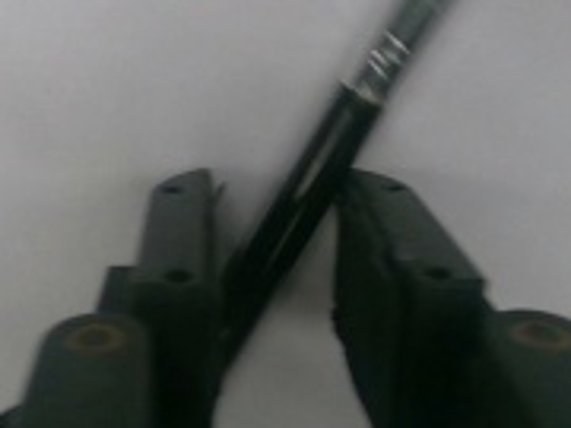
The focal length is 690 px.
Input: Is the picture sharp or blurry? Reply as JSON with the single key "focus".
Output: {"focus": "blurry"}
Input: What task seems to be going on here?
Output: Grasping a thin black stick
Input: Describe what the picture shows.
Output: A slim black stick with a shiny silver section near its upper end lies diagonally between two dark gripper jaws, against a plain pale background.
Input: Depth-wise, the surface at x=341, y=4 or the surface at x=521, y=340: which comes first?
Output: The surface at x=521, y=340.
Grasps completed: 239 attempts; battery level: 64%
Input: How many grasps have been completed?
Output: 239 attempts
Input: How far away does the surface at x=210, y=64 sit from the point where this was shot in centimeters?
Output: 10.1 cm.
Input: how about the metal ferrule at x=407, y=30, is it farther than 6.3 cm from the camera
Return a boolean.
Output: True
